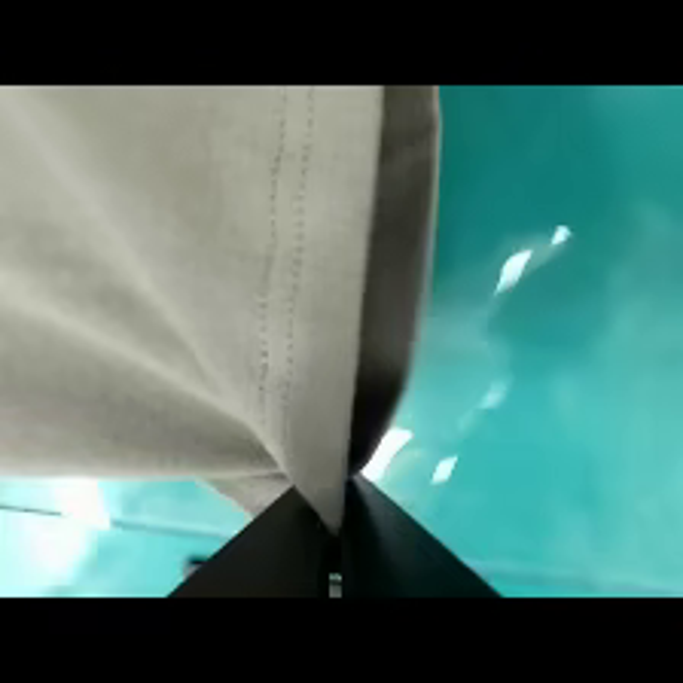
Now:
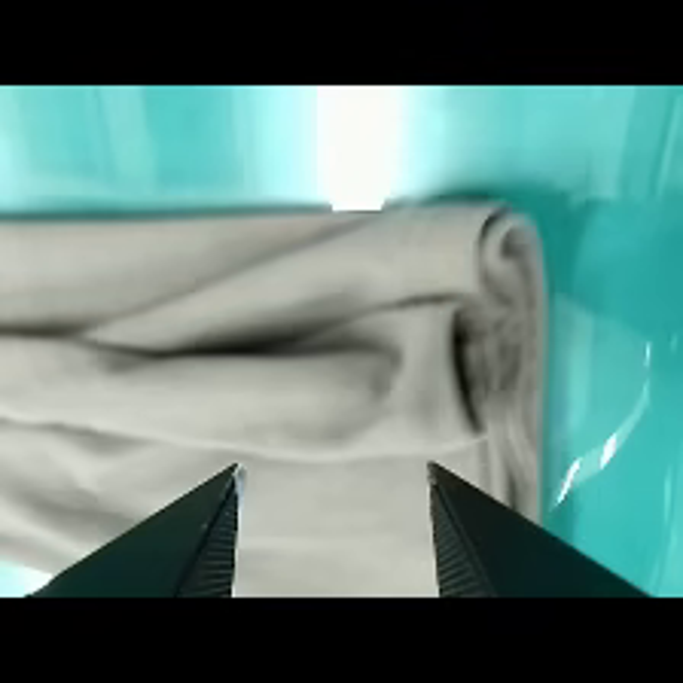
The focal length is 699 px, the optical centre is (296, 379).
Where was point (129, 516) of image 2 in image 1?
out of view
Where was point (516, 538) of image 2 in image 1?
on the gripper
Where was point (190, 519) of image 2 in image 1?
on the gripper
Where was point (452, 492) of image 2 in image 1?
on the gripper
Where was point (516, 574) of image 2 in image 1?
on the gripper
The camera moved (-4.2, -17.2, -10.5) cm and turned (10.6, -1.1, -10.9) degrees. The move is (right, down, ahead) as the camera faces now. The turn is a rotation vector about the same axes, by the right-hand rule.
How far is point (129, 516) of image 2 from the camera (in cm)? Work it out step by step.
In image 1: out of view, so can't triangulate
Depth ≈ 36.2 cm
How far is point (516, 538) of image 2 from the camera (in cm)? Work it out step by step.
In image 1: it moves with the camera, so can't triangulate
Depth ≈ 12.2 cm
